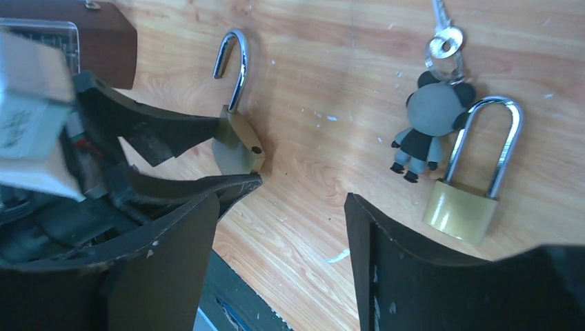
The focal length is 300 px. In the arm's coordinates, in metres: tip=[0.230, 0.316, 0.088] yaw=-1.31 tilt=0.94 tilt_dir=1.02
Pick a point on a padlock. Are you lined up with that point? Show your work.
Padlock: at (459, 207)
Spot straight below the gripper: (357, 169)
Offset right in the image ≈ 0.067 m
Offset up in the image ≈ -0.004 m
Image right, in the arm's axes = (cos(yaw), sin(yaw)) = (cos(-1.31), sin(-1.31)) = (0.258, -0.966)
Image up, in the arm's axes = (-sin(yaw), cos(yaw)) = (0.966, 0.258)
Move = offset right × image right + offset up × image up = 0.067 × (0.258, -0.966) + (-0.004) × (0.966, 0.258) = (0.013, -0.066) m
Target = tip + move = (0.230, 0.316) + (0.013, -0.066) = (0.243, 0.250) m
Length of the move = √(0.013² + (-0.066)²) = 0.067 m
Lined up (within 0.02 m)? 0.067 ≥ 0.02, so no
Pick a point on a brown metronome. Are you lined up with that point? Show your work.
Brown metronome: at (86, 27)
Spot straight below the gripper: (357, 169)
Offset right in the image ≈ -0.346 m
Offset up in the image ≈ 0.130 m
Image right, in the arm's axes = (cos(yaw), sin(yaw)) = (cos(-1.31), sin(-1.31)) = (0.258, -0.966)
Image up, in the arm's axes = (-sin(yaw), cos(yaw)) = (0.966, 0.258)
Move = offset right × image right + offset up × image up = -0.346 × (0.258, -0.966) + 0.130 × (0.966, 0.258) = (0.036, 0.368) m
Target = tip + move = (0.230, 0.316) + (0.036, 0.368) = (0.266, 0.684) m
Length of the move = √(0.036² + 0.368²) = 0.370 m
Lined up (within 0.02 m)? 0.370 ≥ 0.02, so no
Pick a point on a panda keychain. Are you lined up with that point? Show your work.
Panda keychain: at (439, 103)
Spot straight below the gripper: (357, 169)
Offset right in the image ≈ 0.053 m
Offset up in the image ≈ 0.047 m
Image right, in the arm's axes = (cos(yaw), sin(yaw)) = (cos(-1.31), sin(-1.31)) = (0.258, -0.966)
Image up, in the arm's axes = (-sin(yaw), cos(yaw)) = (0.966, 0.258)
Move = offset right × image right + offset up × image up = 0.053 × (0.258, -0.966) + 0.047 × (0.966, 0.258) = (0.059, -0.039) m
Target = tip + move = (0.230, 0.316) + (0.059, -0.039) = (0.289, 0.277) m
Length of the move = √(0.059² + (-0.039)²) = 0.071 m
Lined up (within 0.02 m)? 0.071 ≥ 0.02, so no
